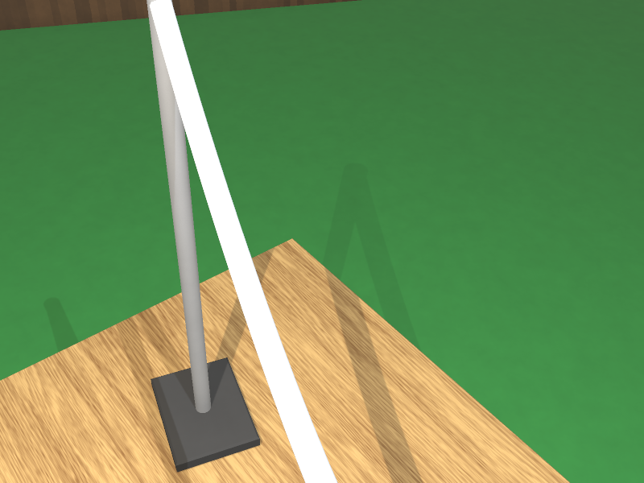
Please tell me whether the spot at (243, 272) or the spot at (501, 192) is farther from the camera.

The spot at (501, 192) lies farther out.

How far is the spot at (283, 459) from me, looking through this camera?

Somewhere near 68.2 cm.

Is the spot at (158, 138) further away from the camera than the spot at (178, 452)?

Yes

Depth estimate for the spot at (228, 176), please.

It's roughly 230.0 cm from the lens.

